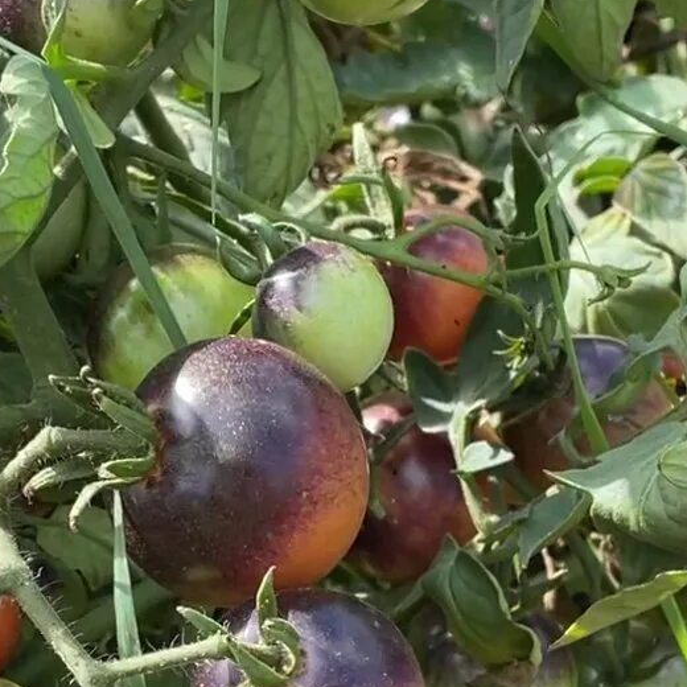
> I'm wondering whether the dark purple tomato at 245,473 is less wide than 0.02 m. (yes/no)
No.
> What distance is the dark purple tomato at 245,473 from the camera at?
Roughly 0.427 m.
